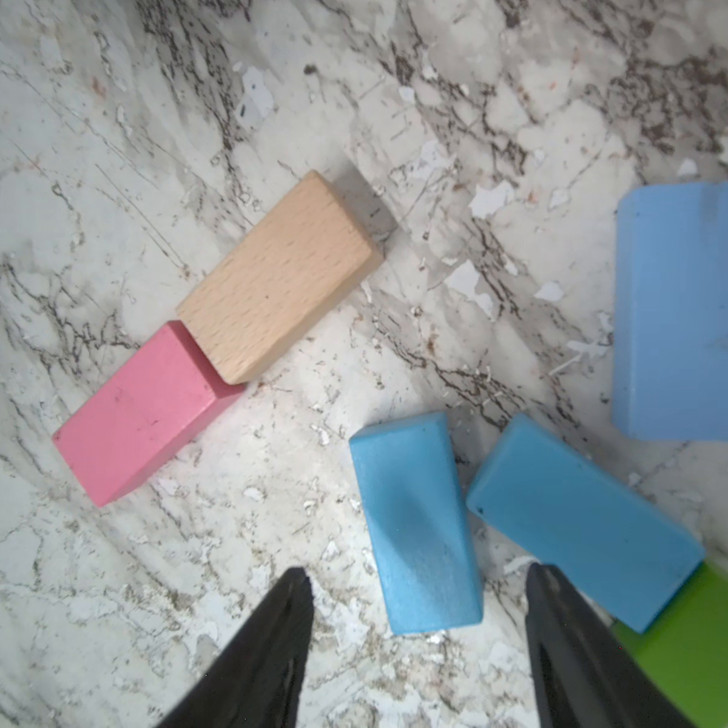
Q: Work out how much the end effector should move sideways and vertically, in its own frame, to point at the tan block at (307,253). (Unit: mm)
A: You'd move 31 millimetres left and 61 millimetres up.
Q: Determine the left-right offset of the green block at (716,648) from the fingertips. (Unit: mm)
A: 80 millimetres right, roughly.
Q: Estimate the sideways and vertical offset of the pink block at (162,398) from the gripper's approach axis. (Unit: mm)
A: Move 80 millimetres left and 20 millimetres up.
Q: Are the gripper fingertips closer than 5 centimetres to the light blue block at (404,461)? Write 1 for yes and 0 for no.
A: 1
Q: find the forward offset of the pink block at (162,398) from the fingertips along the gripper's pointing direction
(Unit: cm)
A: 4.8 centimetres.
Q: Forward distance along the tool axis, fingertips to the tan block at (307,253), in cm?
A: Approximately 5.6 centimetres.
